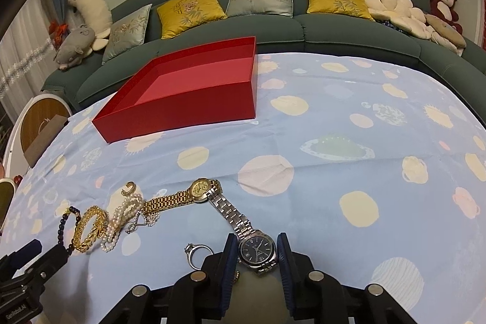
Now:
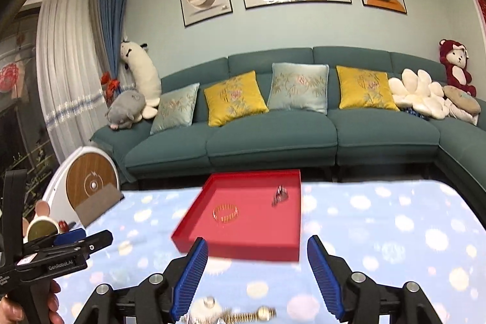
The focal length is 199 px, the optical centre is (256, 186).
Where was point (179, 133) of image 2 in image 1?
[130, 53]
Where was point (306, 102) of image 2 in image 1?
[269, 6]
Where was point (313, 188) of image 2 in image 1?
[274, 56]
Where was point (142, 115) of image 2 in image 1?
[92, 49]
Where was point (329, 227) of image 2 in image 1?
[295, 83]
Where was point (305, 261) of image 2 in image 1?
[265, 115]
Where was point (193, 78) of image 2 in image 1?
[145, 1]
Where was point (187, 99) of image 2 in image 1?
[138, 20]
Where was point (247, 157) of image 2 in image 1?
hidden
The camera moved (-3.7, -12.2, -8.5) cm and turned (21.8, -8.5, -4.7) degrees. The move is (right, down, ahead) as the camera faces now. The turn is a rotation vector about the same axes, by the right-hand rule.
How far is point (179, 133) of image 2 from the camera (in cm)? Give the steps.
Same point in image 1: (130, 53)
Lens distortion: too large to triangulate
Depth by eye ≈ 123.8 cm
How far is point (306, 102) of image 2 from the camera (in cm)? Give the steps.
Same point in image 1: (269, 6)
Lens distortion: too large to triangulate
Depth by eye ≈ 119.5 cm
